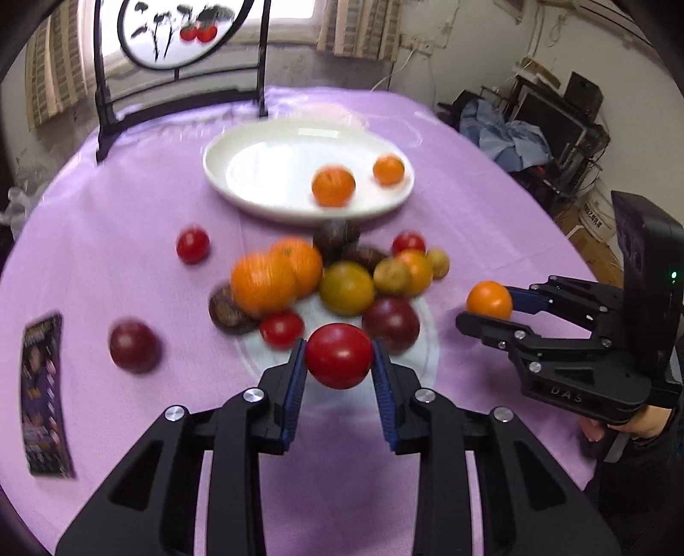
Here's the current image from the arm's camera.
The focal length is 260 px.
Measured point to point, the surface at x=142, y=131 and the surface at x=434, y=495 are 64.4cm apart.
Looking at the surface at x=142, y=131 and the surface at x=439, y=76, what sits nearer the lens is the surface at x=142, y=131.
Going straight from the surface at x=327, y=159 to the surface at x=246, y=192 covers 13.0cm.
